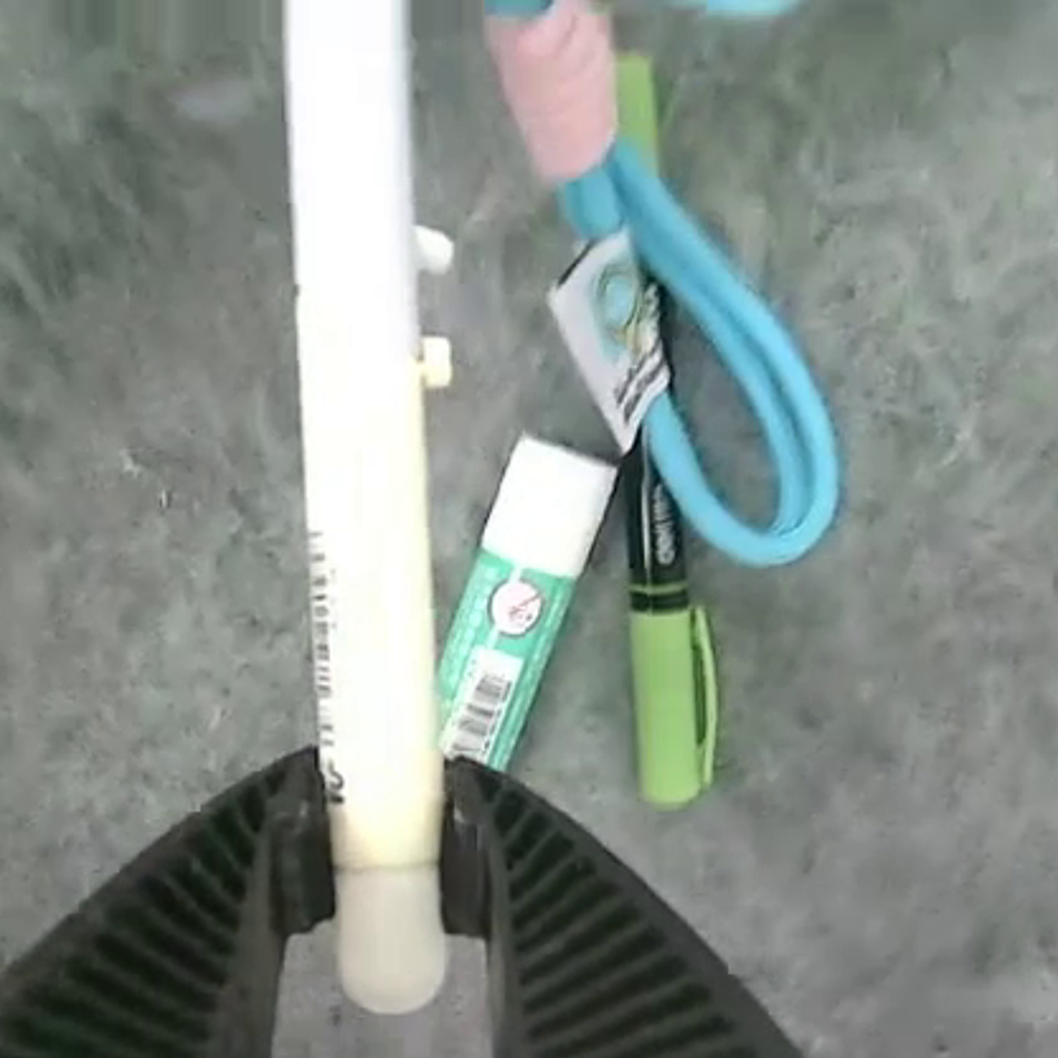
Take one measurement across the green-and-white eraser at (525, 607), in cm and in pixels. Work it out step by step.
Physical size ~ 1.9 cm
Endpoints: (466, 586), (561, 621)
Apparent size = sqrt((561 - 466)**2 + (621 - 586)**2) = 101 px
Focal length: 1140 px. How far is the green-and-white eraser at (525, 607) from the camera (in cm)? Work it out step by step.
Depth = focal length * physical size / apparent size = 1140 * 1.9 / 101 = 21.4 cm
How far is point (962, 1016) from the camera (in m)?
0.257
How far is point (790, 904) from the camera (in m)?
0.248
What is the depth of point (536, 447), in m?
0.209
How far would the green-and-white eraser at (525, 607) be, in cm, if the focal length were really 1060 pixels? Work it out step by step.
Depth = focal length * physical size / apparent size = 1060 * 1.9 / 101 = 19.9 cm
